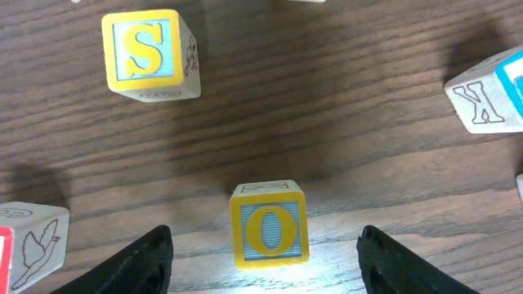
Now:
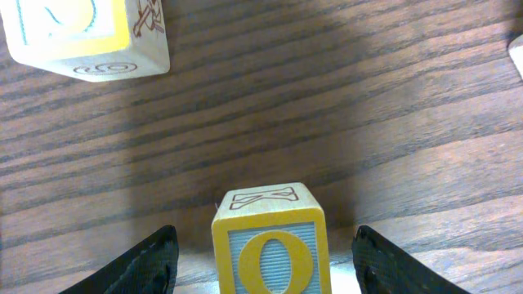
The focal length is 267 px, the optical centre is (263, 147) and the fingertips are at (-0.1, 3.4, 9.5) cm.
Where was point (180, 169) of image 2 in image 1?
[204, 167]
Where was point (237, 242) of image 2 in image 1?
[246, 213]
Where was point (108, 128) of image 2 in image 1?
[153, 135]
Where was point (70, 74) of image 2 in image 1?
[135, 97]
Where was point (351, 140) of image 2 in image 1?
[330, 150]
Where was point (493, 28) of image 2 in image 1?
[433, 73]
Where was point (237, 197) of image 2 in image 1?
[246, 187]
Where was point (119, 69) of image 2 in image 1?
[168, 95]
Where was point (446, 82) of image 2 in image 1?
[400, 110]
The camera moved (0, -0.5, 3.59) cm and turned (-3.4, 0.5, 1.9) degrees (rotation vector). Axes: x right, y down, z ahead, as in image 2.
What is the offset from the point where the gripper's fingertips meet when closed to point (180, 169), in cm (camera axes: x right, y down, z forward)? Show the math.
Match in image 1: (204, 167)
Lens distortion: small
Corrected for the turn = (204, 167) rotated by (3.4, -0.5, -1.9) degrees = (202, 153)
Shift in x = 202 - 180 = 22 px
Pixels from centre = 202 - 263 = -61 px
Depth = (focal length * move right - pixels from centre * move ahead) / shift = (267 * 0 - (-61) * 3.59) / 22 = (0 - (-218.99)) / 22 = 218.99 / 22 = 10.0 cm
Right of the camera = (x - centre x) * depth / focal length = (180 - 263) * 10.0 / 267 = -3.1 cm
Down from the camera = (y - centre y) * depth / focal length = (169 - 147) * 10.0 / 267 = 0.8 cm
Offset = (right, down, depth) - fingertips = (-3.1, 0.8, 10.0) - (-0.1, 3.4, 9.5) = (-3.0, -2.6, 0.5) cm
Between the fingers? no
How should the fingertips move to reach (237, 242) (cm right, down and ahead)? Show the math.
Match in image 1: (246, 213)
Lens distortion: small
Corrected for the turn = (246, 213) rotated by (3.4, -0.5, -1.9) degrees = (246, 197)
Shift in y = 197 - 242 = -45 px
Pixels from centre = 197 - 147 = 50 px
Depth = (focal length * move down - pixels from centre * move ahead) / shift = (267 * (-0.5) - 50 * 3.59) / (-45) = (-133.5 - 179.5) / (-45) = -313 / (-45) = 7.0 cm
Right of the camera = (x - centre x) * depth / focal length = (237 - 263) * 7.0 / 267 = -0.7 cm
Down from the camera = (y - centre y) * depth / focal length = (242 - 147) * 7.0 / 267 = 2.5 cm
Offset = (right, down, depth) - fingertips = (-0.7, 2.5, 7.0) - (-0.1, 3.4, 9.5) = (-0.6, -0.9, -2.5) cm
Between the fingers? no
